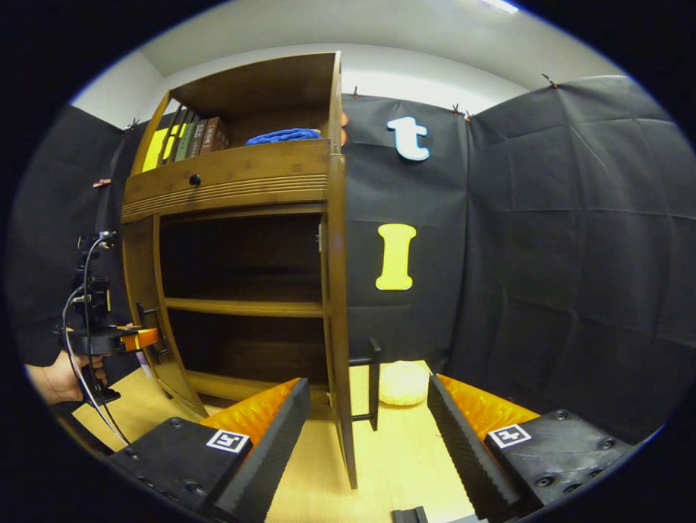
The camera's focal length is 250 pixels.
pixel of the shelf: [244, 306]
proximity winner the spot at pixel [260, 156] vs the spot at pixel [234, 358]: the spot at pixel [260, 156]
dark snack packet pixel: not in frame
